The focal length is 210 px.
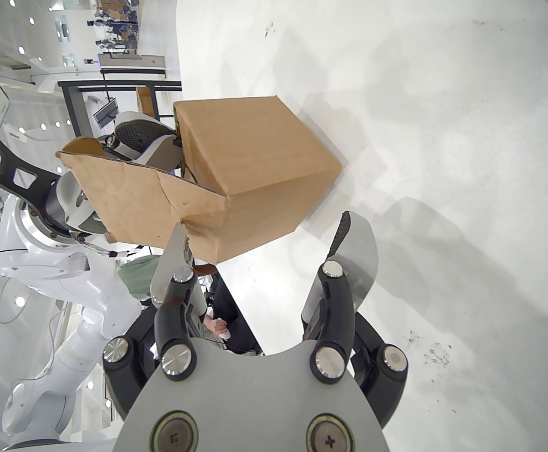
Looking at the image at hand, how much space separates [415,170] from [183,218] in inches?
5.13

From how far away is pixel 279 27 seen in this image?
6.18 inches

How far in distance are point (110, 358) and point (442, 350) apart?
157 mm

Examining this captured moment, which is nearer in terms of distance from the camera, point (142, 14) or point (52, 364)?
point (52, 364)

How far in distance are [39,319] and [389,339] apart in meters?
5.623

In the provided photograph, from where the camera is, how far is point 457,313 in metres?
0.094

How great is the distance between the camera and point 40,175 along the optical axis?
7.19 inches

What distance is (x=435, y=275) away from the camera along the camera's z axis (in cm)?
10.0

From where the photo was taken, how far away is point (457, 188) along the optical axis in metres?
0.084

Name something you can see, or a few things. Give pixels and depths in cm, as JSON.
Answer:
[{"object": "carton", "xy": [248, 170], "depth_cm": 11.1}]

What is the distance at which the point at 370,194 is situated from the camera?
125 mm

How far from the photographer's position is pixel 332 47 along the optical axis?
0.122 meters

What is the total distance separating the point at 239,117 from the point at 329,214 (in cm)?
9.6

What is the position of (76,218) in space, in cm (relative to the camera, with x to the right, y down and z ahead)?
(-14.9, 0.0, 16.0)

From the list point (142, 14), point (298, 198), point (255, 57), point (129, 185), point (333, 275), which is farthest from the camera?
point (142, 14)

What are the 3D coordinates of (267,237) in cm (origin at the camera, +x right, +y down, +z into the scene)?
(0.3, 1.4, 16.3)

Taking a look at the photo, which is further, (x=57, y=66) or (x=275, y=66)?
(x=57, y=66)

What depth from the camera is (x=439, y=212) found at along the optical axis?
0.093m
